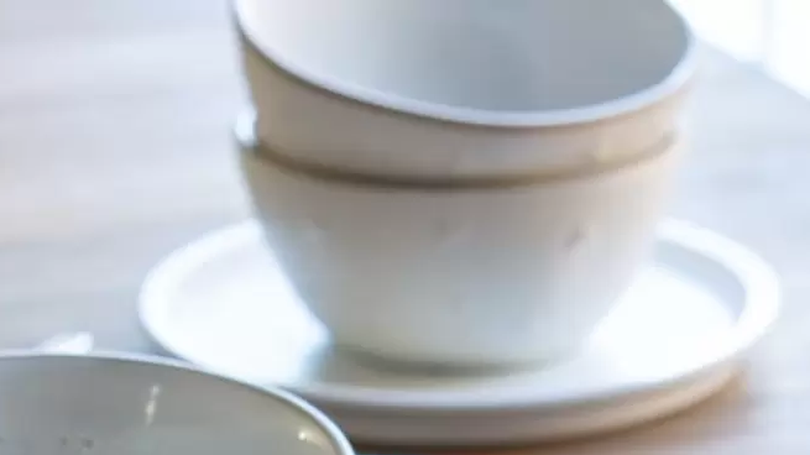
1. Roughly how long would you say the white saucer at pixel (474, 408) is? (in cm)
about 17.1 cm
